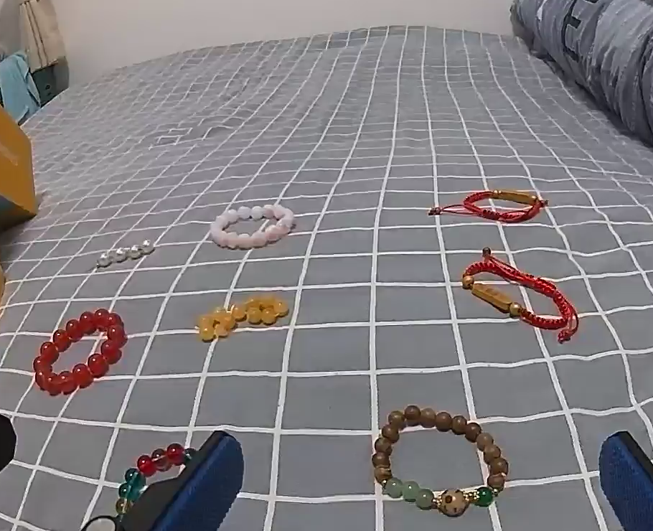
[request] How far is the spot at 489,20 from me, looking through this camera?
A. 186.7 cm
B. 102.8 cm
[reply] B
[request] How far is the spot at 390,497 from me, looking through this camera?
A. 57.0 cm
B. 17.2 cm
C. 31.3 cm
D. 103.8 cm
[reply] B
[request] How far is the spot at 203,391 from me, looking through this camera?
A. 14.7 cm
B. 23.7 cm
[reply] B
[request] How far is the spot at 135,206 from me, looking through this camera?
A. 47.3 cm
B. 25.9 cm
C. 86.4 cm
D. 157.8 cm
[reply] A
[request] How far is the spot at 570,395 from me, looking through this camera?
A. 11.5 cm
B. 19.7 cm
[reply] B
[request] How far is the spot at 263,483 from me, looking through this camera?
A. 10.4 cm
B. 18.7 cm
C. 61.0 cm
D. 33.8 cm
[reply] B
